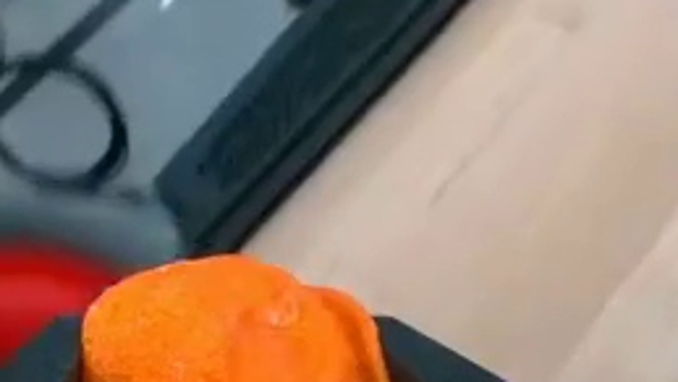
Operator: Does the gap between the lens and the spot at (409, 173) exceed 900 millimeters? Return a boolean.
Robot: false
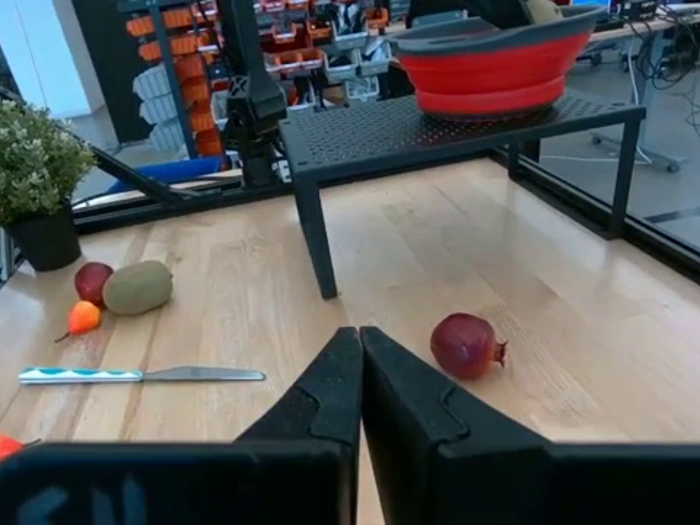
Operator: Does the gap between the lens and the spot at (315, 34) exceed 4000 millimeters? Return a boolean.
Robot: false
